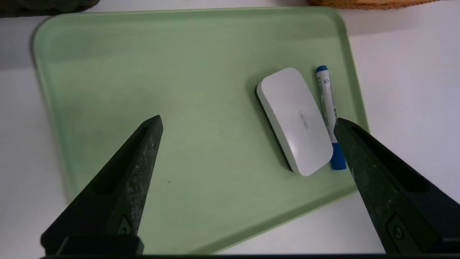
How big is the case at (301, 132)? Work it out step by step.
Real size ≈ 12.9 cm
Edges: (274, 73), (318, 169)
Size in pixels = √((318 - 274)² + (169 - 73)²) = 106 px
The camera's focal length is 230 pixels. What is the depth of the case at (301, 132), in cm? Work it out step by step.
Distance from the camera = focal length · real size / size in pixels = 230 · 12.9 / 106 = 28.0 cm
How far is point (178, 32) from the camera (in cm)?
26.4
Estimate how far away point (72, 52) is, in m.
0.23
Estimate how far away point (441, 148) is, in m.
0.42
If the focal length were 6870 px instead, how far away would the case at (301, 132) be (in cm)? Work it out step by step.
Distance from the camera = focal length · real size / size in pixels = 6870 · 12.9 / 106 = 836.1 cm
